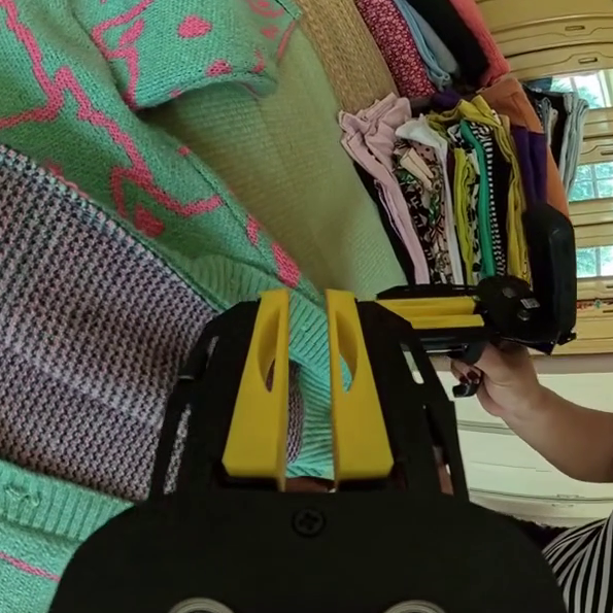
<question>Estimate the distance from the camera to point (x=240, y=469). Roughly is fine. Tell me briefly.</question>
<answer>Looks like 6cm.</answer>
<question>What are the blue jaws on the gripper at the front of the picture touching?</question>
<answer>The gripper's jaws are yellow, not blue, and they are over the knitted clothing.</answer>
<question>Distance of the point located at (x=295, y=140) from the lens? Roughly is fine. Tell me briefly.</question>
<answer>It's 33cm away.</answer>
<question>What is the depth value of point (x=137, y=313)? Roughly is fine. Tell me briefly.</question>
<answer>16cm or so.</answer>
<question>In terms of distance to the camera, which is greater: point (x=566, y=375) or point (x=310, y=226)? Tell me briefly.</question>
<answer>Point (x=566, y=375) lies farther out.</answer>
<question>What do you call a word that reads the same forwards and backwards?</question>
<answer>A palindrome</answer>
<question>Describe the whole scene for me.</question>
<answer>A gripper with yellow jaws reaches over a green and pink knitted garment spread out on a pale green surface. Beyond it are piles of folded clothes in many colours. On the right, a person's hand holds a second black and yellow gripper, with wooden furniture and a window behind.</answer>
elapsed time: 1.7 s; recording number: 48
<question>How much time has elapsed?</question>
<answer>1.7 s</answer>
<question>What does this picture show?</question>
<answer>It shows a close-up gripper view of a patterned knit laid out near stacks of folded clothes, with a person holding another gripper.</answer>
